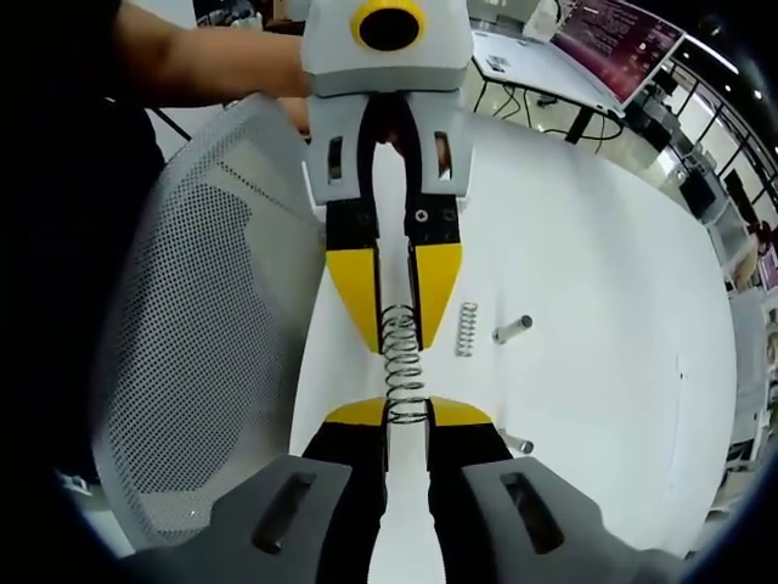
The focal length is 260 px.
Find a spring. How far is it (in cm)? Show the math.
Pixel: (468, 310)
Edges: (463, 357), (470, 302)
Size in the image = sqrt((470 - 463)^2 + (357 - 302)^2) = 55 px
True size ≈ 5.5 cm
Depth = focal length * true size / size in the image = 260 * 5.5 / 55 = 26.0 cm
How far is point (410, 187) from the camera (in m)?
0.114
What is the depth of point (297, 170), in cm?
23.8
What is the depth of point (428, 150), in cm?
10.7
